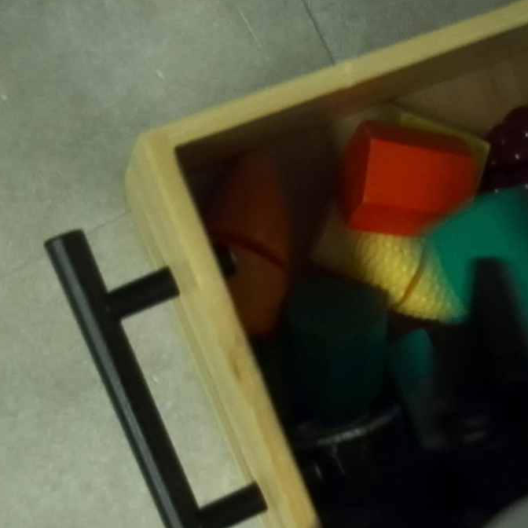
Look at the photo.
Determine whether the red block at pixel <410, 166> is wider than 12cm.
no
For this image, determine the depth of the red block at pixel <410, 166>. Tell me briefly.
The red block at pixel <410, 166> is at a depth of 29.5cm.
